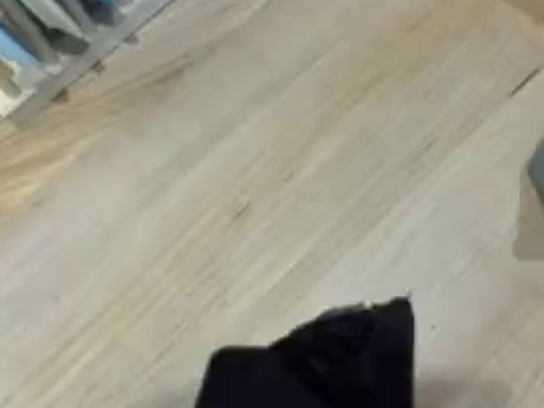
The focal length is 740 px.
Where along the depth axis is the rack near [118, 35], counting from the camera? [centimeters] ~43 cm
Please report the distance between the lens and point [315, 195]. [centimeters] ~40 cm
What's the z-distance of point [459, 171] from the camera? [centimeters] ~40 cm
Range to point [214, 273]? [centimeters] ~39 cm
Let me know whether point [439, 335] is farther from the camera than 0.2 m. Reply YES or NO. YES
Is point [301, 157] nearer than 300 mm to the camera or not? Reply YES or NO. NO
